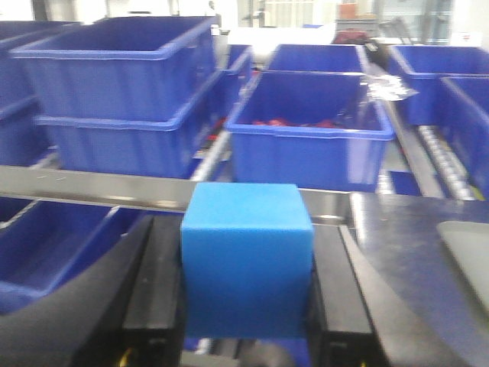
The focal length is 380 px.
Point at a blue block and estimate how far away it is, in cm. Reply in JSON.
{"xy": [249, 252], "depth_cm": 9.6}
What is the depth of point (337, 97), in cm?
118.9
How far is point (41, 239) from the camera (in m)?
1.240
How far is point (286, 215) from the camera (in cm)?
9.8
